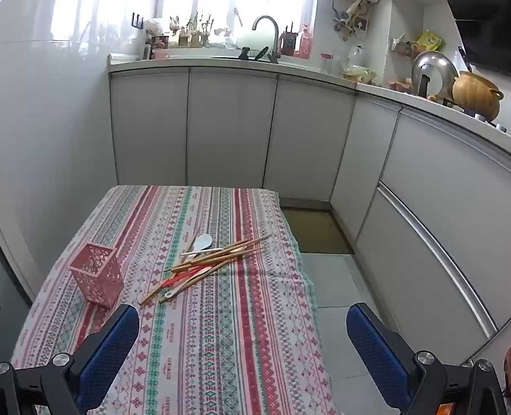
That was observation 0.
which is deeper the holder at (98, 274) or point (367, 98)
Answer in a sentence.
Point (367, 98) sits farther back.
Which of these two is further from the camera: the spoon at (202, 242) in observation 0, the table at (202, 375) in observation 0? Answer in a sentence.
The farther one is the spoon.
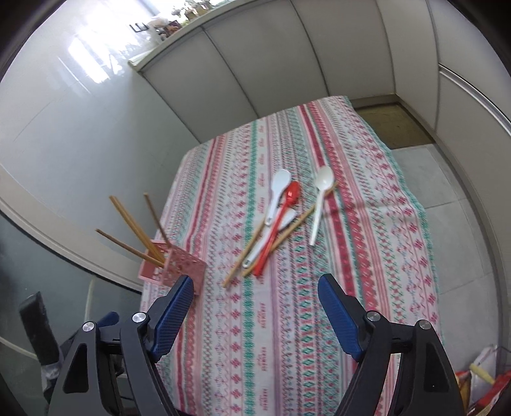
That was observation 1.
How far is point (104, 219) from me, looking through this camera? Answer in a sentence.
It's about 50.6 cm away.
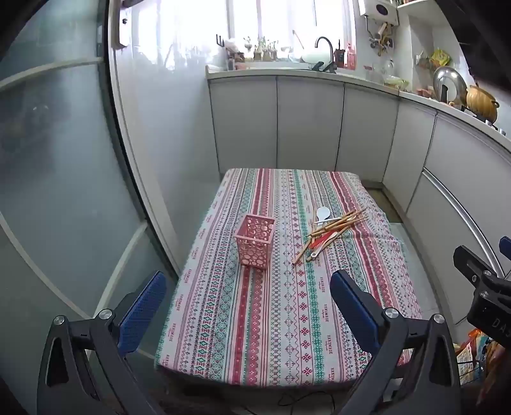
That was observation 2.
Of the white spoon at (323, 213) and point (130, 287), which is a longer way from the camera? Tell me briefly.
The white spoon at (323, 213), I'd say.
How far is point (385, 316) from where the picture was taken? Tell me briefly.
About 6.0 cm from the camera.
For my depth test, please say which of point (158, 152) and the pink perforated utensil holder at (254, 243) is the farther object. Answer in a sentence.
The more distant is point (158, 152).
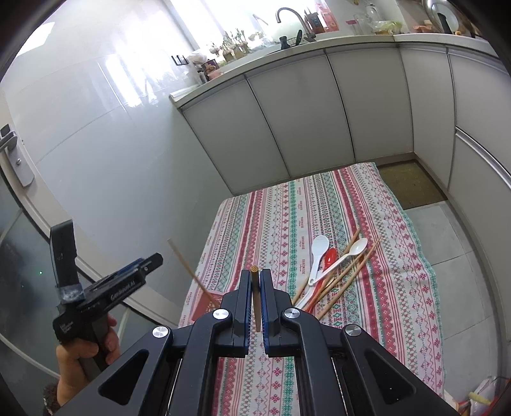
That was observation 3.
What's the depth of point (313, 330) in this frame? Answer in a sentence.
I'd estimate 6.6 cm.
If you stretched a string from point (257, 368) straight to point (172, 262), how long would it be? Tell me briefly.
Around 54.1 cm.
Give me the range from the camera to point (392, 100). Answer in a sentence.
It's about 67.2 cm away.
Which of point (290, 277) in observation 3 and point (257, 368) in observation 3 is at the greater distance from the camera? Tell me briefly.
point (290, 277) in observation 3
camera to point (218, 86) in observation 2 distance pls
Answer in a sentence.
It's roughly 96.8 cm from the lens.
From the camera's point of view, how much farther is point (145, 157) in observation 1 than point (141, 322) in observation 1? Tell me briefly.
Around 64.3 cm, I think.
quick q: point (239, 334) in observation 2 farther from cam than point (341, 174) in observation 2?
No
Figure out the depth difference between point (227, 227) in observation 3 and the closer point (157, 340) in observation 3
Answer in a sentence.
Point (227, 227) in observation 3 is 59.7 cm farther back.
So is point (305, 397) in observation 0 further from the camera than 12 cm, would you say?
Yes
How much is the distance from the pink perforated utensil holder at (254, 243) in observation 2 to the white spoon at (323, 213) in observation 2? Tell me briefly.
Best guess: 30.6 cm.
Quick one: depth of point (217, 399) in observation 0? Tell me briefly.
Roughly 29.0 cm.
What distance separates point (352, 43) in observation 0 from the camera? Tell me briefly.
Approximately 138.7 cm.
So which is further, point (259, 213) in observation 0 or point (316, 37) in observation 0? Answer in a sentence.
Point (316, 37) in observation 0 is the farther one.
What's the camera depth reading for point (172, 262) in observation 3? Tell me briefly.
71.5 cm, roughly.
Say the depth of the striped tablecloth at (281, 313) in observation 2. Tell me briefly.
Maybe 35.8 cm.
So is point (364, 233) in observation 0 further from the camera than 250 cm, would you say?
No
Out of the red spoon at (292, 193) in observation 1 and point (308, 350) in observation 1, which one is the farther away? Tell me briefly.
Looks like the red spoon at (292, 193) in observation 1.
